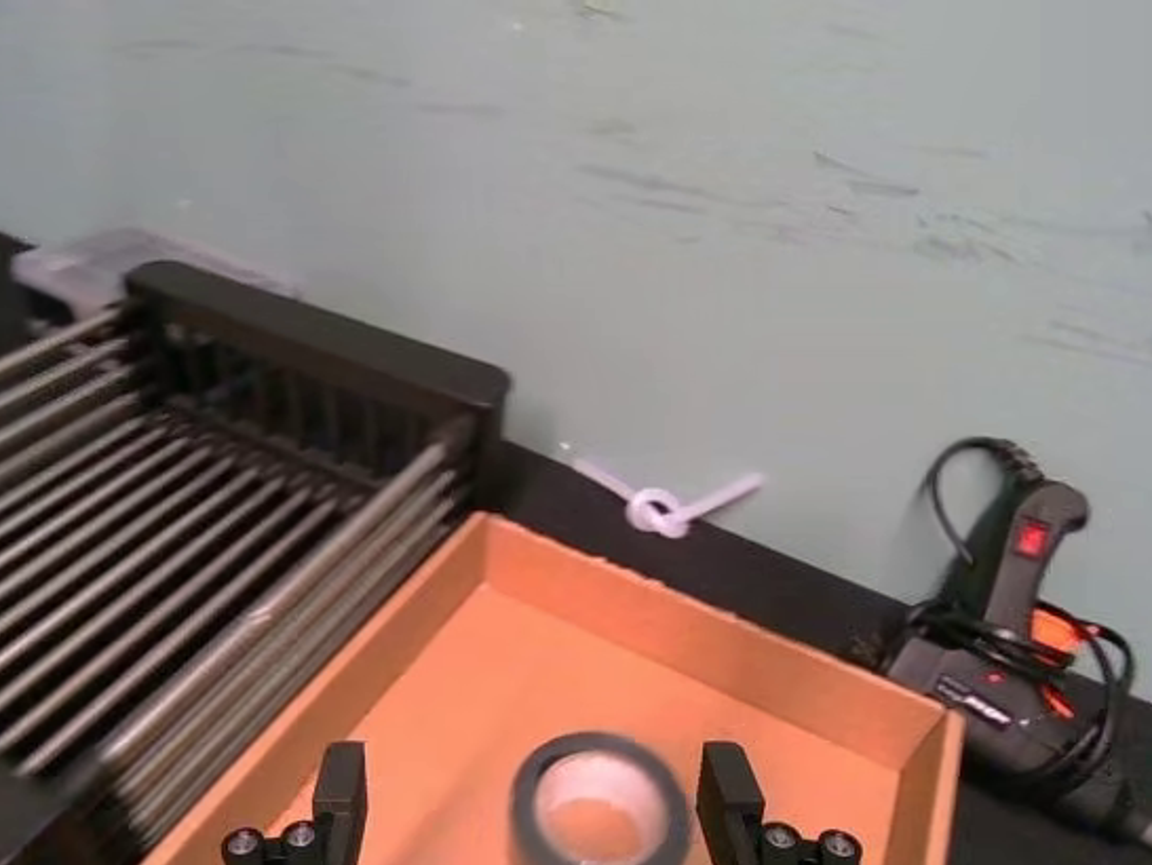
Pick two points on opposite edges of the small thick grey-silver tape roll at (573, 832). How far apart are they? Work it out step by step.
Physical size ≈ 5.7 cm
Opposite edges: (511, 832), (688, 832)
Size in the image = 688 - 511 = 177 px
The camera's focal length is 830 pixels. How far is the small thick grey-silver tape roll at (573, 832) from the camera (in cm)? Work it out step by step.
Distance from the camera = focal length · physical size / size in the image = 830 · 5.7 / 177 = 26.7 cm
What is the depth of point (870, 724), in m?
0.316
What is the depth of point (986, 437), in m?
0.334
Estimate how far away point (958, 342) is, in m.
0.322
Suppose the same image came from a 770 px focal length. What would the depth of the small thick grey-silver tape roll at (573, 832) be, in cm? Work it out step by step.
Distance from the camera = focal length · physical size / size in the image = 770 · 5.7 / 177 = 24.8 cm
